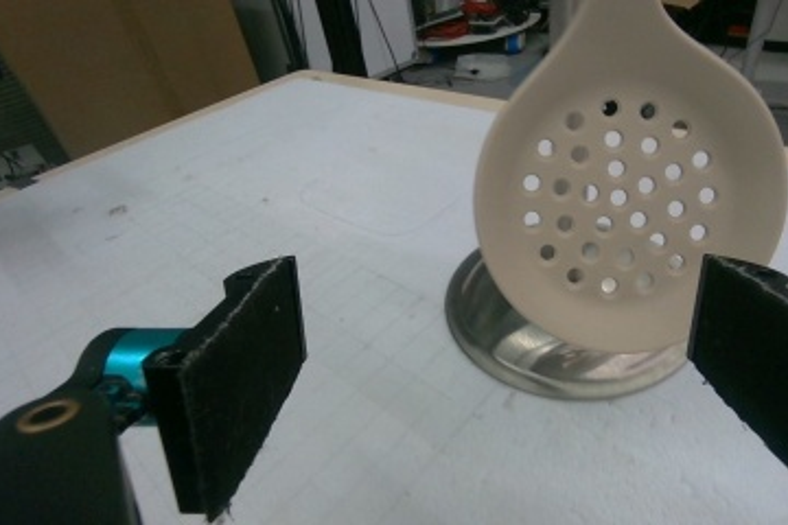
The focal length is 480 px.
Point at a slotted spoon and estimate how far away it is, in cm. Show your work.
Position in the image: (631, 178)
Endpoints: (514, 307), (732, 70)
Span in pixels = √((732 − 514)² + (307 − 70)²) = 322 px
True span ≈ 12.6 cm
Distance = focal length × true span ÷ span in pixels = 480 × 12.6 ÷ 322 = 18.8 cm
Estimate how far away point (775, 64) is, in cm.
203.9
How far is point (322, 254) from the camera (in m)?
0.346
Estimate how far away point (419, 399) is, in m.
0.234
